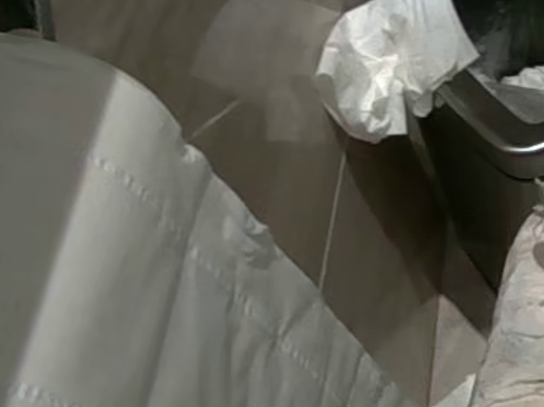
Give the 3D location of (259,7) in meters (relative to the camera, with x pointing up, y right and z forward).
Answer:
(0.105, -0.004, 0.506)

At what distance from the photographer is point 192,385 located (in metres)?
0.230

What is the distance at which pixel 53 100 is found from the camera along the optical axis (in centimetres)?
20.8

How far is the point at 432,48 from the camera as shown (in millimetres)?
591

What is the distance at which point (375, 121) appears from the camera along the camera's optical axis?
0.600 meters

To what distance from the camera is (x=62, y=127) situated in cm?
20.6

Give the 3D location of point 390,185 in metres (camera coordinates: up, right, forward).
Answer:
(0.014, 0.096, 0.721)

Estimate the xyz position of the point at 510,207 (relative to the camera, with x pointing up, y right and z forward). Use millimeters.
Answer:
(-2, 162, 594)

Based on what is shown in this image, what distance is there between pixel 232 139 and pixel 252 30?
68mm

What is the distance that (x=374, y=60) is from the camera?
0.615 m

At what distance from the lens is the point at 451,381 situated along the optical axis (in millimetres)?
786

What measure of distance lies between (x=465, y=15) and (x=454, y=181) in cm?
13.6

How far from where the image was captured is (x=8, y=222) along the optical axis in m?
0.195

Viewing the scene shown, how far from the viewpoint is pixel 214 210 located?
243 millimetres
